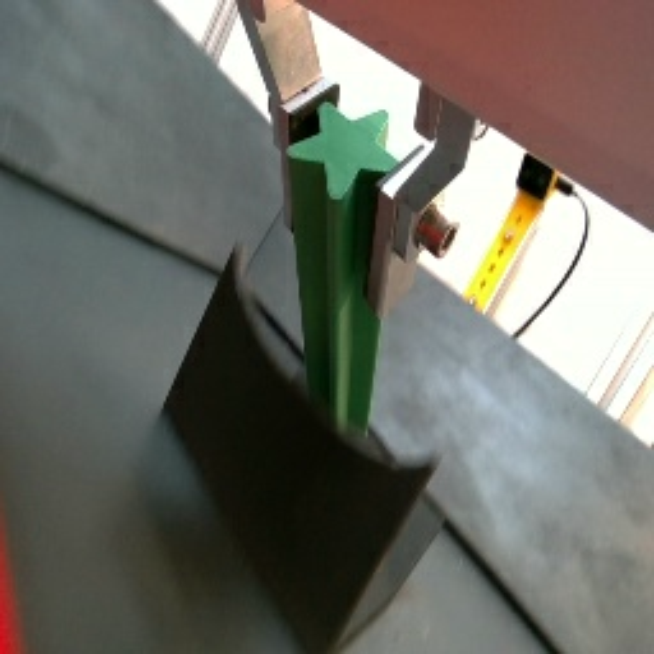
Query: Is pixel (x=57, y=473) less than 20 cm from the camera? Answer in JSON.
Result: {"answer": true}
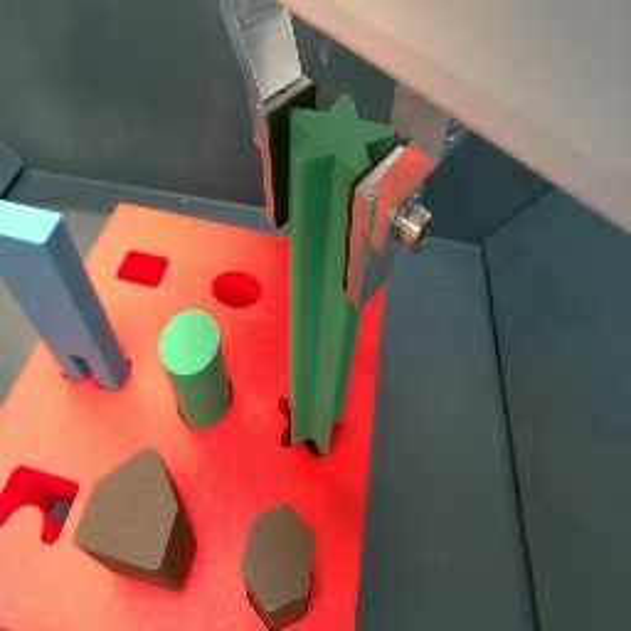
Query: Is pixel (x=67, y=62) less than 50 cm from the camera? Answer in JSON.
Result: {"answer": true}
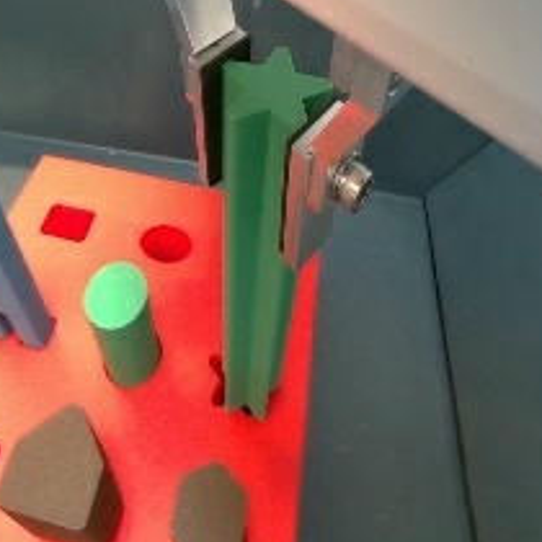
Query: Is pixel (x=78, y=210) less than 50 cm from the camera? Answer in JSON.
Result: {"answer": true}
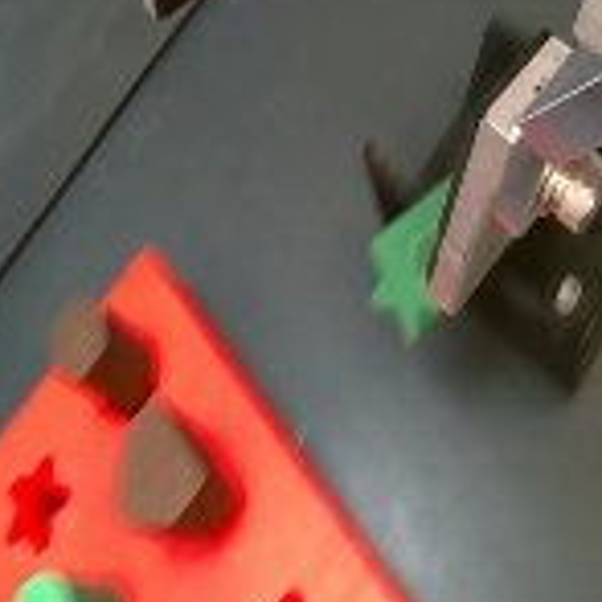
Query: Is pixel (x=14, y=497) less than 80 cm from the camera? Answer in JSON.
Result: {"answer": true}
